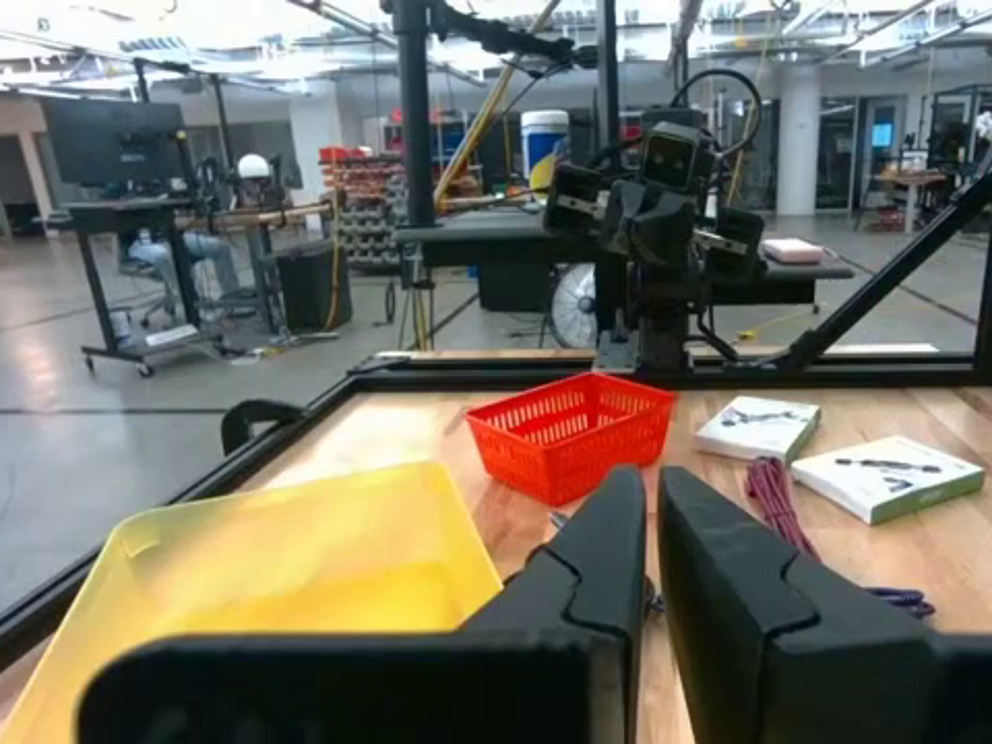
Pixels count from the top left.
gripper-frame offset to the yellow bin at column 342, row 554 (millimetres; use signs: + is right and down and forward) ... [-164, 189, 254]
